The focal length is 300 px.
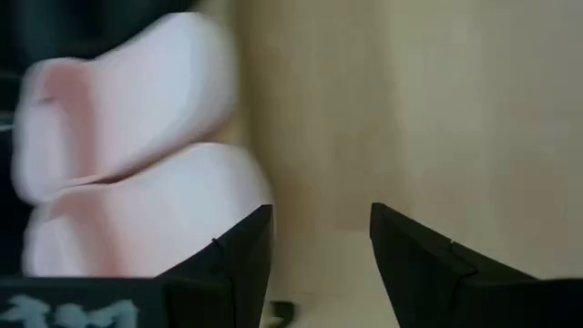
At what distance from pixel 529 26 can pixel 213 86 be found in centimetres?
17.8

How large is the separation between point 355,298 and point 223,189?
123 millimetres

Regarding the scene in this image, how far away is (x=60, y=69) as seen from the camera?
0.219 metres

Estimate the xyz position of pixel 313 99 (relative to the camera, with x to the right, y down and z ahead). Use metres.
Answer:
(0.016, -0.050, 0.225)

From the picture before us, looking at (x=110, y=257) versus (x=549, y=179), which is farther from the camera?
(x=110, y=257)

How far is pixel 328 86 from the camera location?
0.219 m

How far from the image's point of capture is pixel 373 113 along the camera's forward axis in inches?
7.97

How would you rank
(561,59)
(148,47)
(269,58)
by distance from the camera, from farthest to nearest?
(269,58) > (148,47) > (561,59)

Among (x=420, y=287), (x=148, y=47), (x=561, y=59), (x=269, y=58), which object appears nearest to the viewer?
(x=420, y=287)

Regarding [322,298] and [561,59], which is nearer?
[561,59]

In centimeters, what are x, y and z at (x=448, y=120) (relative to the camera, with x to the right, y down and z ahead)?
(9.5, -2.7, 17.9)

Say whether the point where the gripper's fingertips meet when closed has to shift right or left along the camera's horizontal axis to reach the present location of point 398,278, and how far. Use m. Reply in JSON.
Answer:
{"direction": "right", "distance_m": 0.019}

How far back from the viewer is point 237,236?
0.252 ft

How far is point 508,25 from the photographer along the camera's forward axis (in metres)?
0.164

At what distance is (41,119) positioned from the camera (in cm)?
22.3

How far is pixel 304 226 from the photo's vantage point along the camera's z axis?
22.8 cm

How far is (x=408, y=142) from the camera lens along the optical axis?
19.1cm

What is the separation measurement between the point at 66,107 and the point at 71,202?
71mm

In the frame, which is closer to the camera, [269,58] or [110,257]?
[110,257]

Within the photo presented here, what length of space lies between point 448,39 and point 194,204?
0.606 ft

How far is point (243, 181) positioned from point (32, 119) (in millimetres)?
191

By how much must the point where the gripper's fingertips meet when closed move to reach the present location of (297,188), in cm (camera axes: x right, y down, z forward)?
(-0.7, -0.1, 12.2)

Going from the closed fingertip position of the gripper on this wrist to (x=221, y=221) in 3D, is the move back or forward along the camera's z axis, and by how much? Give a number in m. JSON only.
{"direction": "forward", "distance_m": 0.059}

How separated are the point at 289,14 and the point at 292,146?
4.21 inches

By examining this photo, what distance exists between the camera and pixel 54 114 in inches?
8.45

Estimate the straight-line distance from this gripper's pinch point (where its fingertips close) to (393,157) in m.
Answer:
0.106

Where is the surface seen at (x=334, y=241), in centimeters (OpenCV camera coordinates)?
(3.1, 5.6, 21.6)
